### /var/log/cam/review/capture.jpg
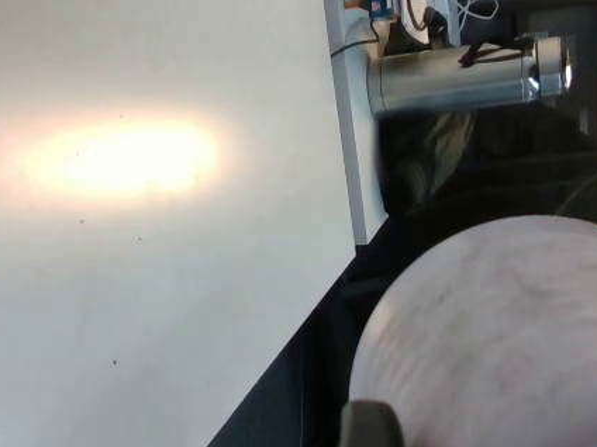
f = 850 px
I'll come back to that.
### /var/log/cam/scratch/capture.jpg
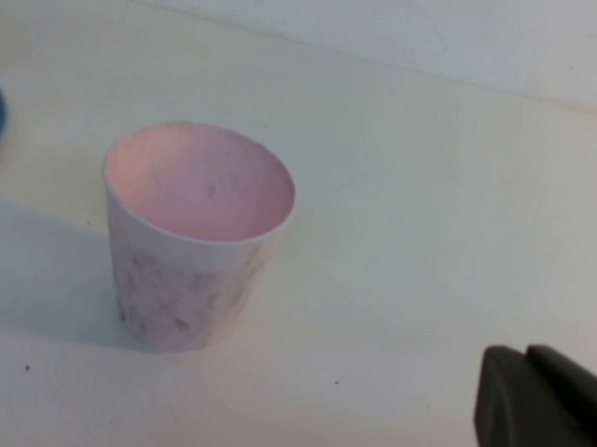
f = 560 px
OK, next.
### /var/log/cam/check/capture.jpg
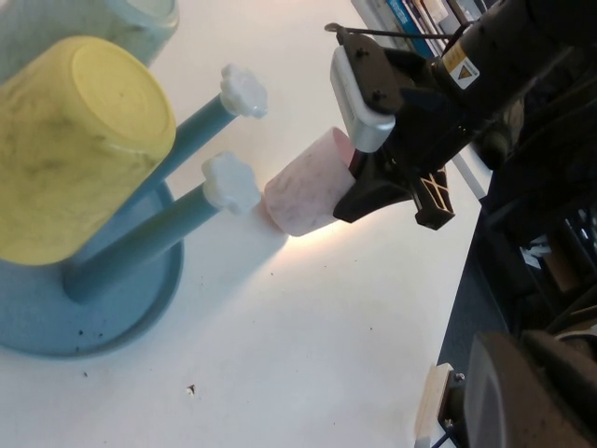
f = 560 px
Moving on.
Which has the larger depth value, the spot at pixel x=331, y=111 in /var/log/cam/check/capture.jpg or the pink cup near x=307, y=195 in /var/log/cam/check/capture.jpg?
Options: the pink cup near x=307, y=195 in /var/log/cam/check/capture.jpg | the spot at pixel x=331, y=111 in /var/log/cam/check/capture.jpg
the spot at pixel x=331, y=111 in /var/log/cam/check/capture.jpg
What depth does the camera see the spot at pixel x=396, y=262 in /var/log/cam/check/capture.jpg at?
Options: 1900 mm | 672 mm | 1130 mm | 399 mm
672 mm
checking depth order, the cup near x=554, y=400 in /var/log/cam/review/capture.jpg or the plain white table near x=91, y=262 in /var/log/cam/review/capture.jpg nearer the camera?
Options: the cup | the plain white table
the cup
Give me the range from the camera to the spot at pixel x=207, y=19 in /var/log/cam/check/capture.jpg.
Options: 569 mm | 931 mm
569 mm
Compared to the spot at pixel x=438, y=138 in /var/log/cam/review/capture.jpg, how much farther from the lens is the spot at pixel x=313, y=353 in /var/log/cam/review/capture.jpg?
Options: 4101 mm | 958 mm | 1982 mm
958 mm
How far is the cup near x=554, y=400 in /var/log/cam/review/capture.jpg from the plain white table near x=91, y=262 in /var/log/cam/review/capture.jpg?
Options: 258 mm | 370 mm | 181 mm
370 mm
